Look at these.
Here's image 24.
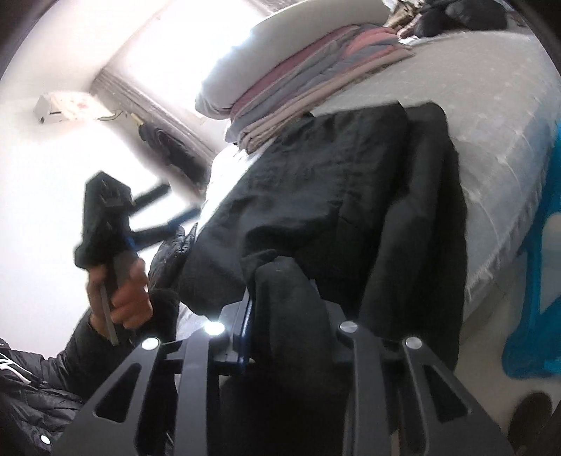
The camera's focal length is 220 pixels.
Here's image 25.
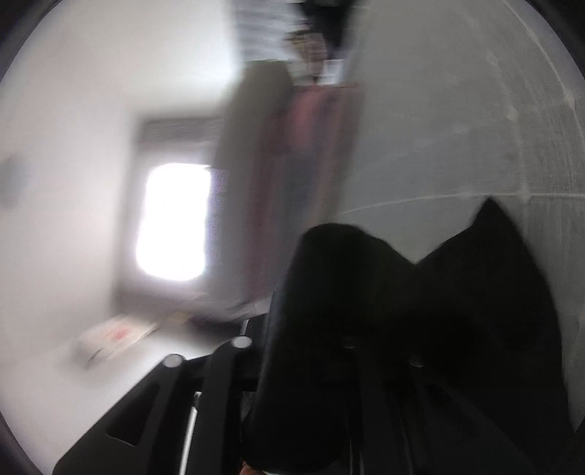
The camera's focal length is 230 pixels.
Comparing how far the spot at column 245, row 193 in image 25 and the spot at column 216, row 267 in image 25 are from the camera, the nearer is the spot at column 245, row 193 in image 25.
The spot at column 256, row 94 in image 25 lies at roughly 494 millimetres from the camera.
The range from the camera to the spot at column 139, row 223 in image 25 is 2276 millimetres.
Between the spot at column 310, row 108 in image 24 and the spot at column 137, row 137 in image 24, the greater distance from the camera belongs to the spot at column 137, row 137 in image 24.
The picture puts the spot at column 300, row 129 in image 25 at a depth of 535 millimetres.
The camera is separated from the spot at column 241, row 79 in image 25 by 470 millimetres.
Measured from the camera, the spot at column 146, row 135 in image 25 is 2116 millimetres away.
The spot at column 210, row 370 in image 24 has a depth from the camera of 60 millimetres.
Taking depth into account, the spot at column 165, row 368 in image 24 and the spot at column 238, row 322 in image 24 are 39 millimetres apart.
